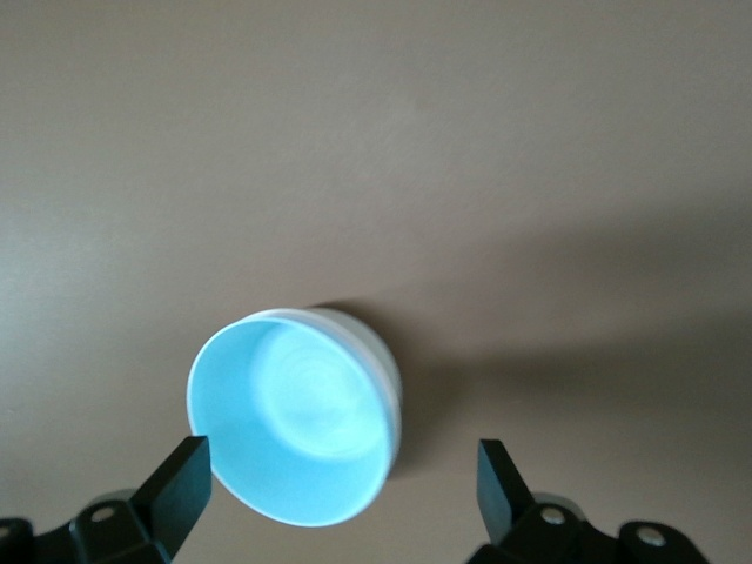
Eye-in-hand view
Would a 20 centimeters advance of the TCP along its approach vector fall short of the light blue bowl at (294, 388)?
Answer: no
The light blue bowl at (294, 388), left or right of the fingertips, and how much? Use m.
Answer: 0.041 meters to the left
